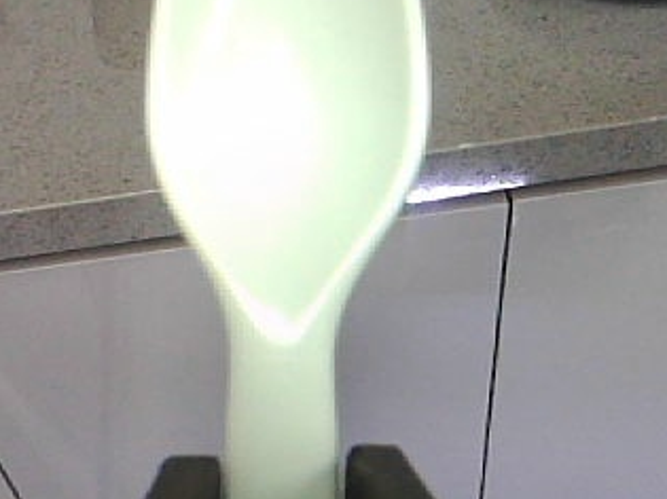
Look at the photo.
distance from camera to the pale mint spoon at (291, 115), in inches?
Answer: 5.9
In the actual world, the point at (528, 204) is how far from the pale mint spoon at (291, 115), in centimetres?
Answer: 53.3
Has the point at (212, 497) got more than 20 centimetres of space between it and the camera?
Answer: no
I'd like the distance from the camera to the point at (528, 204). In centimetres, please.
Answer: 66.8
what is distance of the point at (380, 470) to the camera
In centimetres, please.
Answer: 11.0
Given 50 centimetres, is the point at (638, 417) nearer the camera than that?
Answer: no
